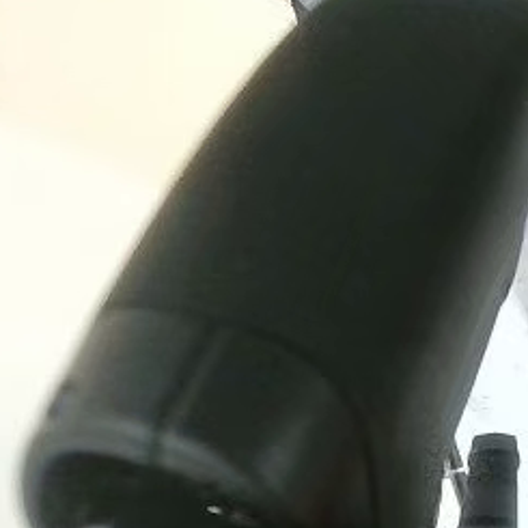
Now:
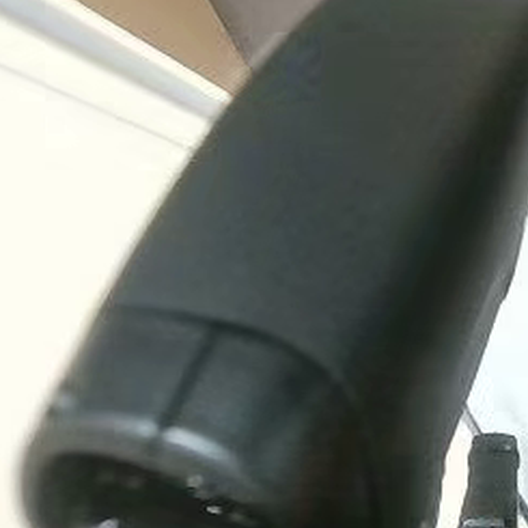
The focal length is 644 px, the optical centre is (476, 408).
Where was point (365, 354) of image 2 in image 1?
on the gripper
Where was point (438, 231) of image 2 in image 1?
on the gripper
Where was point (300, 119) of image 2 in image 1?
moved
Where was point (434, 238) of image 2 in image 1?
on the gripper
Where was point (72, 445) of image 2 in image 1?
on the gripper
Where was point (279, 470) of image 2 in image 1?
on the gripper
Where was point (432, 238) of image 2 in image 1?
on the gripper
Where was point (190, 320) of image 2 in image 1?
on the gripper
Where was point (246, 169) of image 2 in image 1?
on the gripper
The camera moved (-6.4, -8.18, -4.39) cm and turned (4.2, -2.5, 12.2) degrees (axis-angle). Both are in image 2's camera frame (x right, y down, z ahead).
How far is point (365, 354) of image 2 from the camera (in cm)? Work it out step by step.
Same point in image 1: it moves with the camera, so can't triangulate
Depth by eye ≈ 5.4 cm
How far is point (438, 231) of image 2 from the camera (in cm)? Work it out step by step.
Same point in image 1: it moves with the camera, so can't triangulate
Depth by eye ≈ 6.1 cm
